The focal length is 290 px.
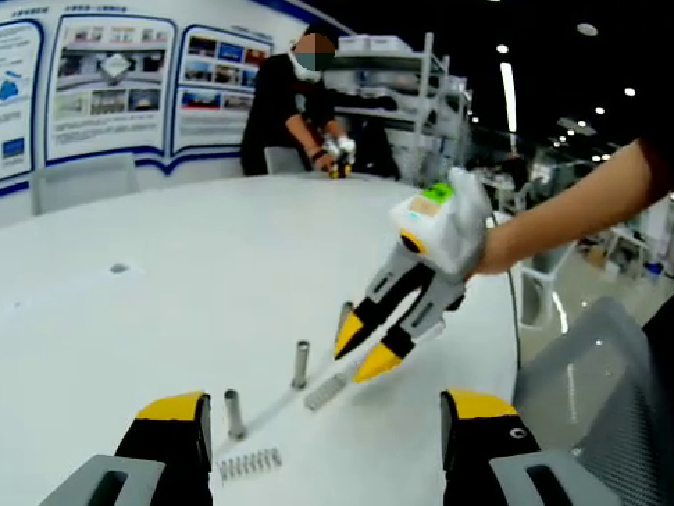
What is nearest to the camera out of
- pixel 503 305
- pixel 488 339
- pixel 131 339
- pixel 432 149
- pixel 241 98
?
pixel 131 339

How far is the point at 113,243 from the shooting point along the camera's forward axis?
49.8 cm

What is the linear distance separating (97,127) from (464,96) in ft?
11.835

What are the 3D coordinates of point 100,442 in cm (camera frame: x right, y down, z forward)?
(-20.4, 16.7, 15.3)

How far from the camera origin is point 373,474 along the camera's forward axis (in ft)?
0.641

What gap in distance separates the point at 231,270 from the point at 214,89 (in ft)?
7.429

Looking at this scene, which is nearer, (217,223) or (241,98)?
(217,223)

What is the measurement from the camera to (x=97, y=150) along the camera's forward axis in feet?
4.731

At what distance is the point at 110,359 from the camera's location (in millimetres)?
244

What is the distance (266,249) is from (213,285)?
17.2 cm

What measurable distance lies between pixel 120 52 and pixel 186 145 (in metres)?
0.996

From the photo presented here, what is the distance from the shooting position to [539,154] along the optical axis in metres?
4.234

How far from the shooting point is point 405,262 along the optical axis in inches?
11.05

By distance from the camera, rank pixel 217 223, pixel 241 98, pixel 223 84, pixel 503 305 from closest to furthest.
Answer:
1. pixel 503 305
2. pixel 217 223
3. pixel 223 84
4. pixel 241 98

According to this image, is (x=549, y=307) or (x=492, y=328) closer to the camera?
(x=492, y=328)

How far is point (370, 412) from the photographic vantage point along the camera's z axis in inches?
10.29

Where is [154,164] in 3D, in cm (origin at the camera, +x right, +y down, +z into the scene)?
(-139.3, -69.1, 189.0)

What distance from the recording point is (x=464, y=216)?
0.661 ft

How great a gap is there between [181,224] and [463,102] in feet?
11.102

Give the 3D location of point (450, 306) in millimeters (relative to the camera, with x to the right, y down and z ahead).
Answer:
(103, 47, 248)

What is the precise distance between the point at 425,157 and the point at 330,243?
8.235ft

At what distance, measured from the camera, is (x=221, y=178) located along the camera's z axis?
8.118ft

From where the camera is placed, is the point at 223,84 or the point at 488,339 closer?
the point at 488,339
